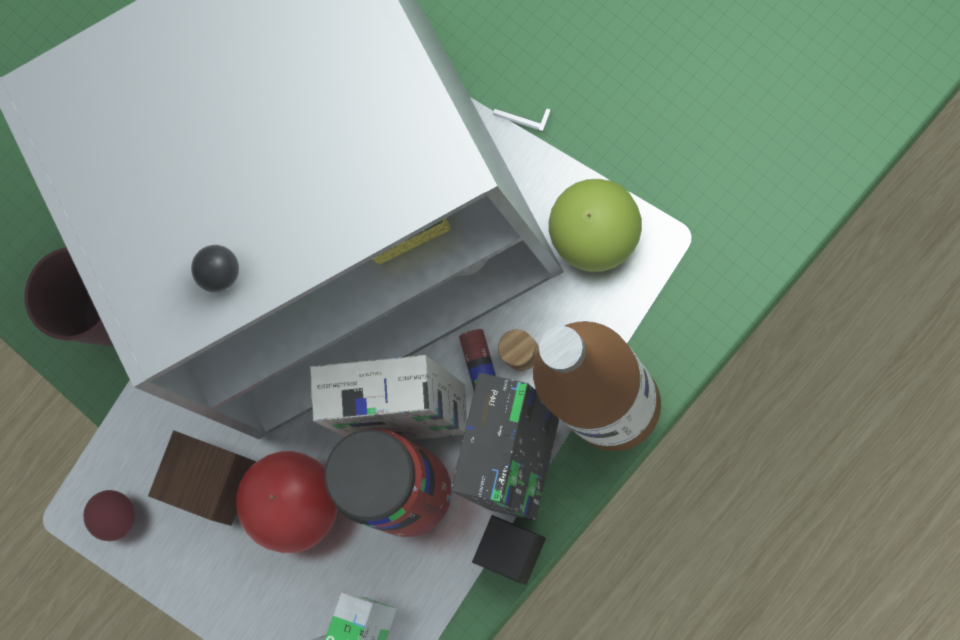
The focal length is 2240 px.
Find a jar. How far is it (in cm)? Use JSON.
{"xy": [387, 483], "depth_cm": 170.3}
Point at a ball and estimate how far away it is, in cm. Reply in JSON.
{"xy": [215, 268], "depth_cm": 154.2}
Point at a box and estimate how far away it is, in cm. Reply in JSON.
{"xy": [505, 448], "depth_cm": 166.8}
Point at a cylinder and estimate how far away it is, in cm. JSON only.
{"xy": [518, 349], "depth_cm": 182.2}
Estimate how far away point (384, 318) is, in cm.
186.8
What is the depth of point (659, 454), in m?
2.770
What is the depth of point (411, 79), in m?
1.574
